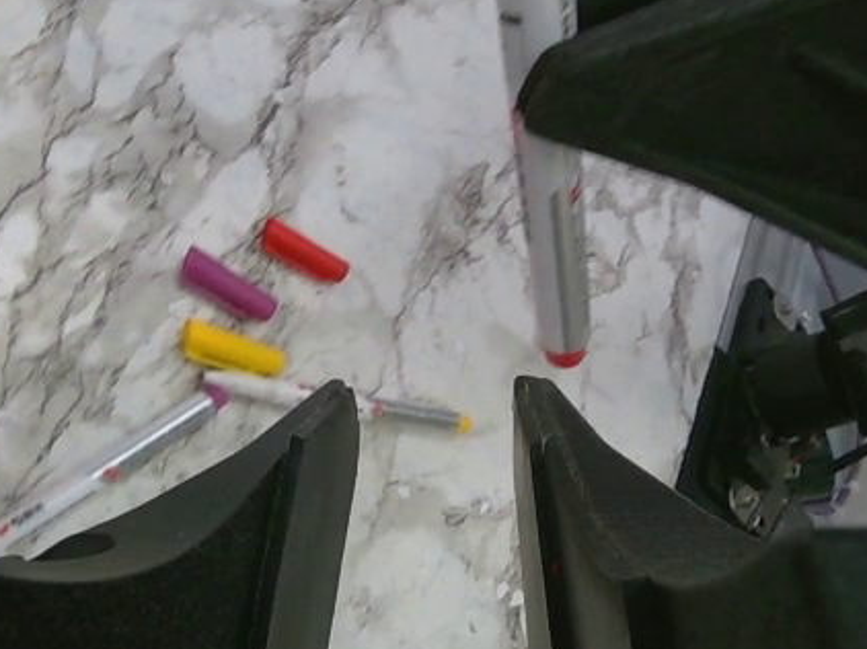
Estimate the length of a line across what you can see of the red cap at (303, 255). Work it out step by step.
Actual span ≈ 4.0 cm
Opposite edges: (263, 230), (341, 279)
Span in the image = √((341 − 263)² + (279 − 230)²) = 92 px
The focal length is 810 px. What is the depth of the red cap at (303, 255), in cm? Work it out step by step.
Distance from the camera = focal length × actual span / span in the image = 810 × 4.0 / 92 = 35.2 cm
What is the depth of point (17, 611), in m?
0.043
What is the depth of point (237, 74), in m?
0.371
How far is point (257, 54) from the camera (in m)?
0.384
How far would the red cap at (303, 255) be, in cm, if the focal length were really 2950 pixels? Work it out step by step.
Distance from the camera = focal length × actual span / span in the image = 2950 × 4.0 / 92 = 128.3 cm
